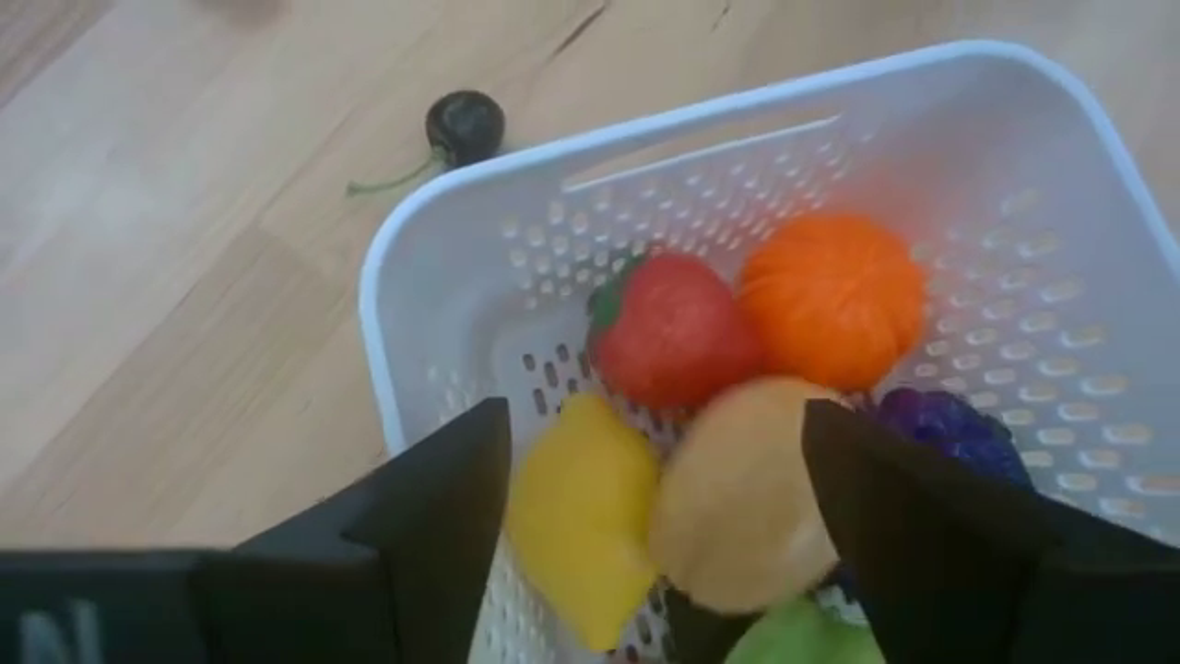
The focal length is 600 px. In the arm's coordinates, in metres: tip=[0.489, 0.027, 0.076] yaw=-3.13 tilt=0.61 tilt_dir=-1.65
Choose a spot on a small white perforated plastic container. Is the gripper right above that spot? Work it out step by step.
Small white perforated plastic container: at (649, 203)
Where the gripper would land: (618, 442)
Error right in the picture ≈ 0.005 m
Error up in the picture ≈ 0.053 m
Picture right, in the arm's axes = (cos(yaw), sin(yaw)) = (cos(-3.13), sin(-3.13)) = (-1.000, -0.012)
Picture up, in the arm's axes = (-sin(yaw), cos(yaw)) = (0.012, -1.000)
Move = error right · picture right + error up · picture up = 0.005 · (-1.000, -0.012) + 0.053 · (0.012, -1.000) = (-0.004, -0.053) m
Target = tip + move = (0.489, 0.027) + (-0.004, -0.053) = (0.485, -0.026) m
Length of the move = √((-0.004)² + (-0.053)²) = 0.053 m
Lined up (within 0.02 m)? 0.053 ≥ 0.02, so no
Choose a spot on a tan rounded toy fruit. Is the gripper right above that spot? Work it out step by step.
Tan rounded toy fruit: at (742, 502)
Where the gripper would land: (618, 442)
Error right in the picture ≈ 0.026 m
Error up in the picture ≈ -0.014 m
Picture right, in the arm's axes = (cos(yaw), sin(yaw)) = (cos(-3.13), sin(-3.13)) = (-1.000, -0.012)
Picture up, in the arm's axes = (-sin(yaw), cos(yaw)) = (0.012, -1.000)
Move = error right · picture right + error up · picture up = 0.026 · (-1.000, -0.012) + (-0.014) · (0.012, -1.000) = (-0.026, 0.014) m
Target = tip + move = (0.489, 0.027) + (-0.026, 0.014) = (0.463, 0.041) m
Length of the move = √((-0.026)² + 0.014²) = 0.030 m
Lined up (within 0.02 m)? 0.030 ≥ 0.02, so no
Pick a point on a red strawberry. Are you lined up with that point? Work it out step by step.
Red strawberry: at (673, 331)
Where the gripper would land: (618, 442)
Error right in the picture ≈ 0.013 m
Error up in the picture ≈ 0.028 m
Picture right, in the arm's axes = (cos(yaw), sin(yaw)) = (cos(-3.13), sin(-3.13)) = (-1.000, -0.012)
Picture up, in the arm's axes = (-sin(yaw), cos(yaw)) = (0.012, -1.000)
Move = error right · picture right + error up · picture up = 0.013 · (-1.000, -0.012) + 0.028 · (0.012, -1.000) = (-0.013, -0.028) m
Target = tip + move = (0.489, 0.027) + (-0.013, -0.028) = (0.476, -0.001) m
Length of the move = √((-0.013)² + (-0.028)²) = 0.031 m
Lined up (within 0.02 m)? 0.031 ≥ 0.02, so no
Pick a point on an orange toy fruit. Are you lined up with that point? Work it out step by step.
Orange toy fruit: at (834, 297)
Where the gripper would land: (618, 442)
Error right in the picture ≈ 0.058 m
Error up in the picture ≈ 0.038 m
Picture right, in the arm's axes = (cos(yaw), sin(yaw)) = (cos(-3.13), sin(-3.13)) = (-1.000, -0.012)
Picture up, in the arm's axes = (-sin(yaw), cos(yaw)) = (0.012, -1.000)
Move = error right · picture right + error up · picture up = 0.058 · (-1.000, -0.012) + 0.038 · (0.012, -1.000) = (-0.058, -0.039) m
Target = tip + move = (0.489, 0.027) + (-0.058, -0.039) = (0.431, -0.012) m
Length of the move = √((-0.058)² + (-0.039)²) = 0.070 m
Lined up (within 0.02 m)? 0.070 ≥ 0.02, so no
